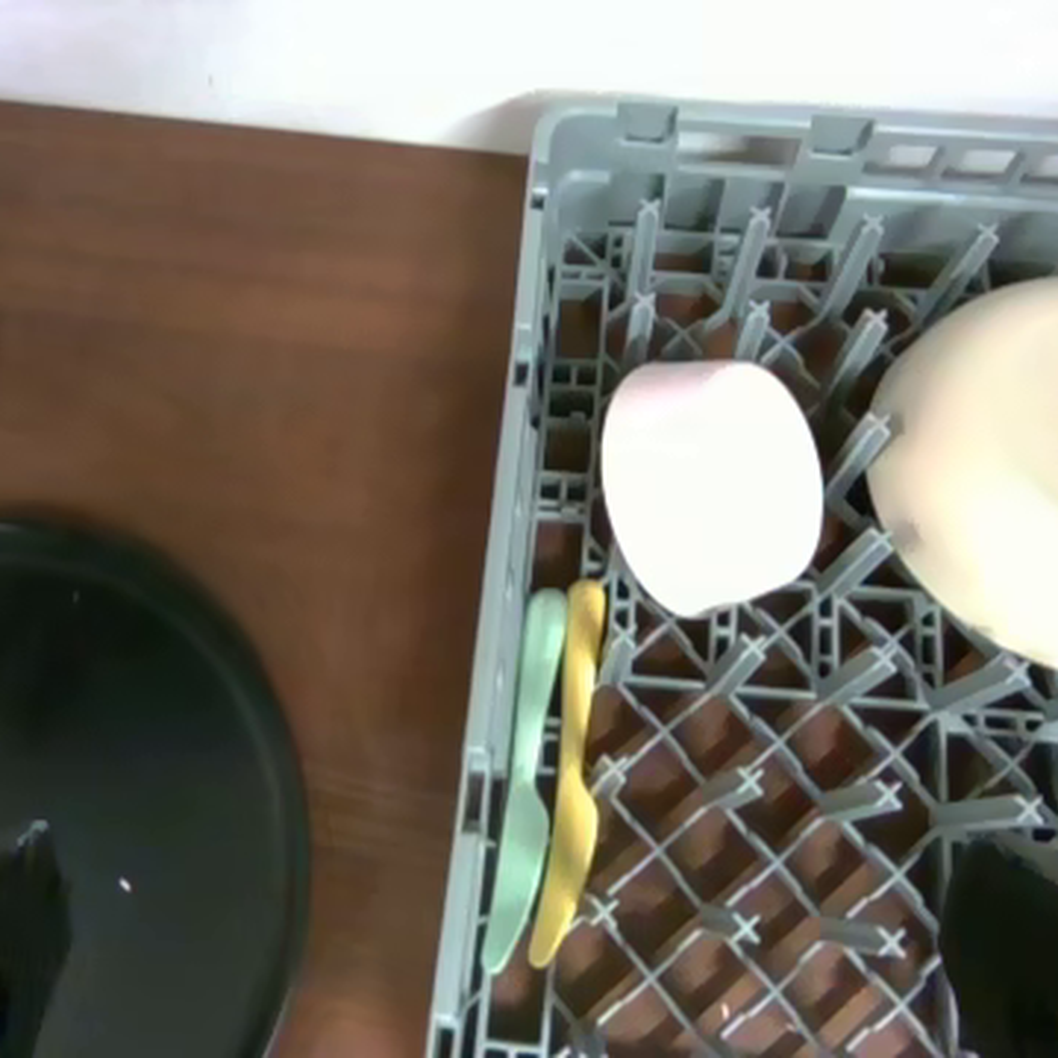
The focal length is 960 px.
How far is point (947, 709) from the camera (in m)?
0.44
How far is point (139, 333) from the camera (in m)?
0.56
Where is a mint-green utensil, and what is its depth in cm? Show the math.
Position in the image: (545, 630)
Edges: (507, 958), (554, 591)
Size in pixels = sqrt((554 - 507)**2 + (958 - 591)**2) = 370 px
Physical size ~ 16.5 cm
Distance = focal length * physical size / size in pixels = 960 * 16.5 / 370 = 42.8 cm
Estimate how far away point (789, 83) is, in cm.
51.0
